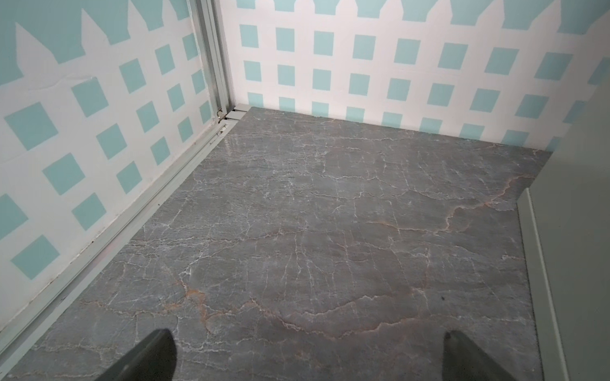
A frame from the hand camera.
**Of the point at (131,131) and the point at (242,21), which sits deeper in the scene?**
point at (242,21)

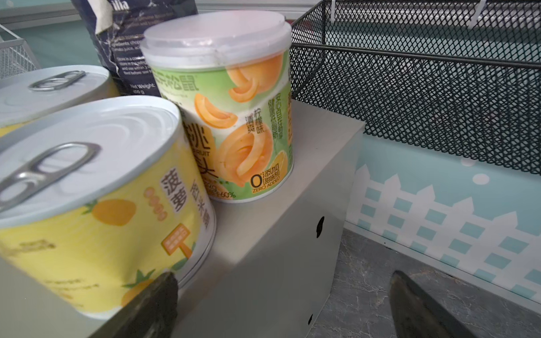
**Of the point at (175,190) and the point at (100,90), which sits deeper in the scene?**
point at (100,90)

